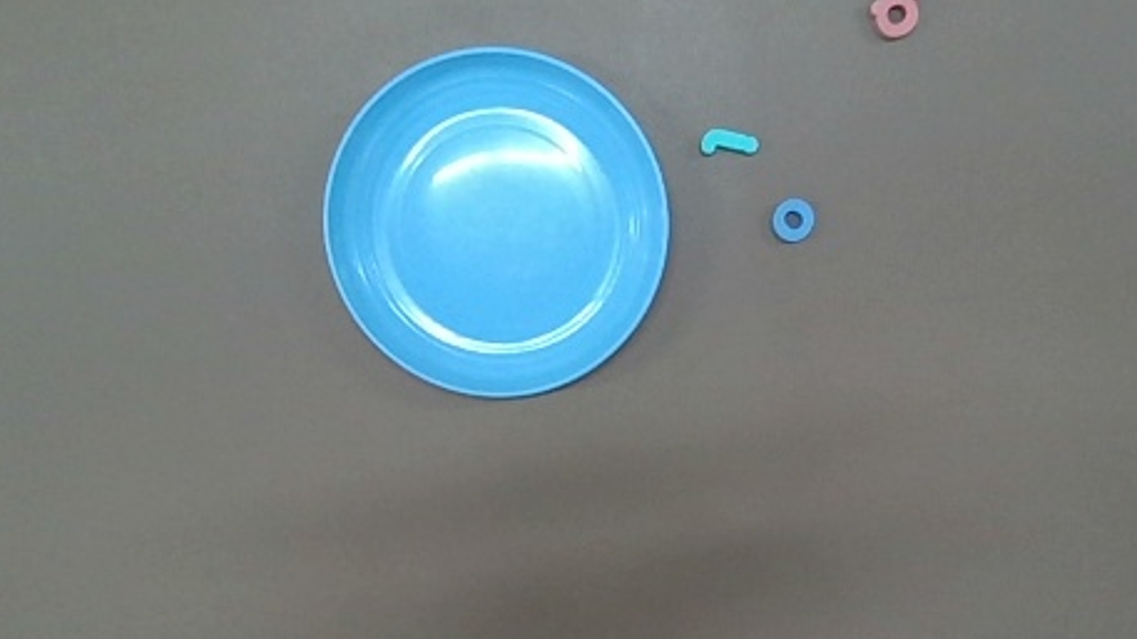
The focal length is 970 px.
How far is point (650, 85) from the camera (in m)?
0.563
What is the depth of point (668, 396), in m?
0.598
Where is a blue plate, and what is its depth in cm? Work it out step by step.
Pixel: (493, 195)
Edges: (497, 48), (497, 396)
Size in the image = 396 - 48 = 348 px
True size ≈ 19.7 cm
Distance from the camera = focal length · true size / size in the image = 970 · 19.7 / 348 = 54.9 cm
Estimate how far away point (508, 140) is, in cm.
56.1
